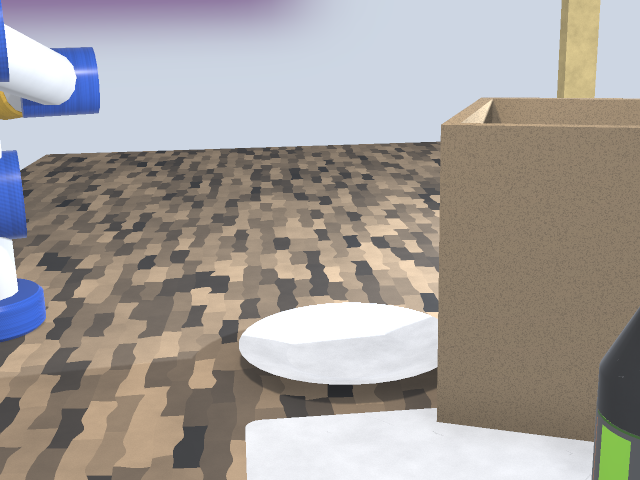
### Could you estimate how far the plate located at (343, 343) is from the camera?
76.1 cm.

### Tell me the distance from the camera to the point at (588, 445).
57.8 cm.

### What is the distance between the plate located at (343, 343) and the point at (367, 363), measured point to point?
5.1 cm.

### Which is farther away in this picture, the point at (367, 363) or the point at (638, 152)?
The point at (367, 363).

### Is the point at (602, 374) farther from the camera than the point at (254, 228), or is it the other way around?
The point at (254, 228).

